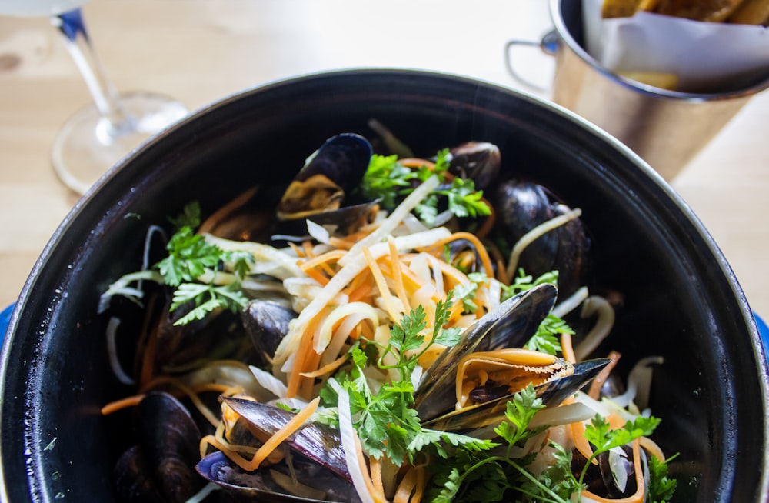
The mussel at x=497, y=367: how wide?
It's about 3.2 centimetres across.
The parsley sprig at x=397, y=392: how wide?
It's about 4.4 centimetres across.
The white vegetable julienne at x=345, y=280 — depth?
The camera is 27.3 centimetres from the white vegetable julienne at x=345, y=280.
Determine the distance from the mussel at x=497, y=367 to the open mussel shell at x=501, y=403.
Around 1.3 centimetres, point to point.
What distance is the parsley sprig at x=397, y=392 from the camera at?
About 24.0 centimetres from the camera.
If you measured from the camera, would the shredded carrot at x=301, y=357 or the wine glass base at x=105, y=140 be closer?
The shredded carrot is nearer.
